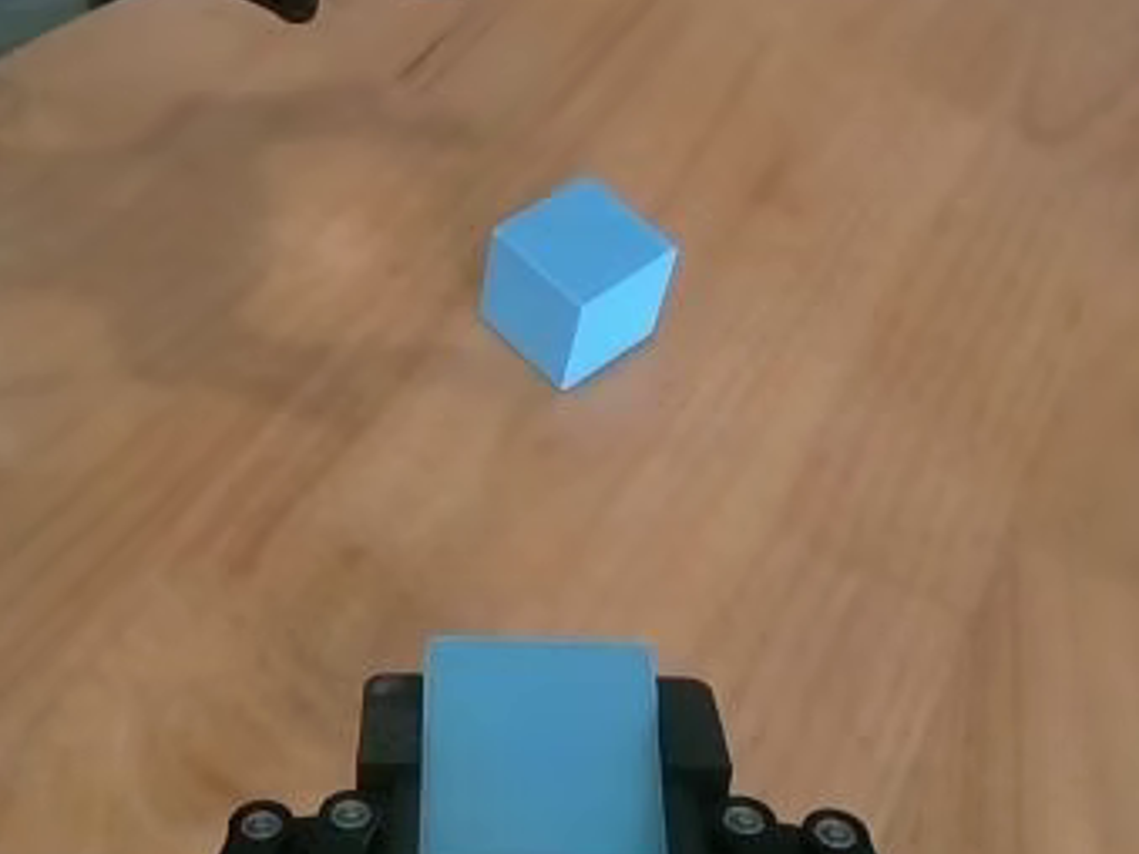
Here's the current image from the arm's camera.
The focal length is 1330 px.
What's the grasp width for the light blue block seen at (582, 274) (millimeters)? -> 42 millimeters
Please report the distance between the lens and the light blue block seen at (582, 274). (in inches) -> 11.5 inches
